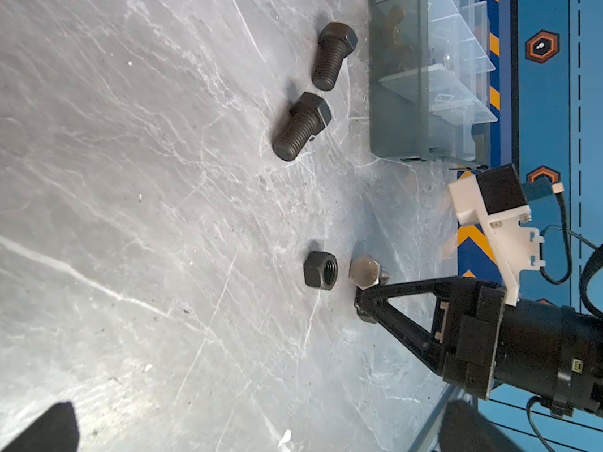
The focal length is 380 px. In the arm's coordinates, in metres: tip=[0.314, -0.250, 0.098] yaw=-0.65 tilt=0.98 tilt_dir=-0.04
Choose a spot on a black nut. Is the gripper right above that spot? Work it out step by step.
Black nut: pixel (321, 266)
Spot straight below the gripper: (87, 352)
Offset right in the image ≈ 0.154 m
Offset up in the image ≈ 0.018 m
Image right, in the arm's axes = (cos(yaw), sin(yaw)) = (cos(-0.65), sin(-0.65)) = (0.796, -0.605)
Image up, in the arm's axes = (-sin(yaw), cos(yaw)) = (0.605, 0.796)
Move = offset right × image right + offset up × image up = 0.154 × (0.796, -0.605) + 0.018 × (0.605, 0.796) = (0.133, -0.079) m
New position = tip + move = (0.314, -0.250) + (0.133, -0.079) = (0.447, -0.329) m
Distance to move = √(0.133² + (-0.079)²) = 0.155 m
Lined up (within 0.02 m)? 0.155 ≥ 0.02, so no
